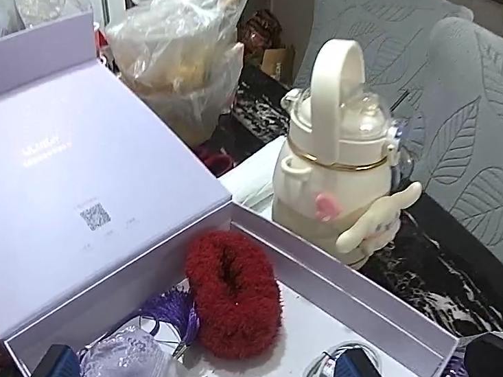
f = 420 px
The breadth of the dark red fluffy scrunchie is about 61 mm.
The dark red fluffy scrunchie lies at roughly 310 mm from the camera.
